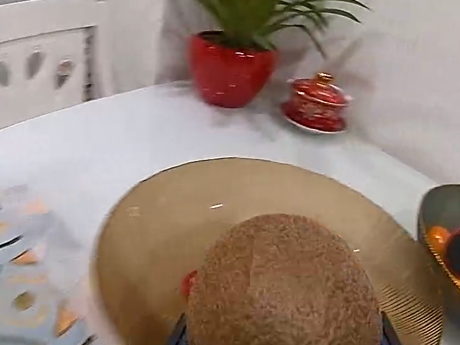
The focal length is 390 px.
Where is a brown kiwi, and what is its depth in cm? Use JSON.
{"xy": [281, 306], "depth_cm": 8.4}
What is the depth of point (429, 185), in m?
0.61
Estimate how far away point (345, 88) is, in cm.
66.3
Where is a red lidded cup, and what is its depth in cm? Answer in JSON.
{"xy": [317, 107], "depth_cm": 59.4}
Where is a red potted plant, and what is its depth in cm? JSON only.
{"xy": [234, 75], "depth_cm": 59.2}
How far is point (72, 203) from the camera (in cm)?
36.8
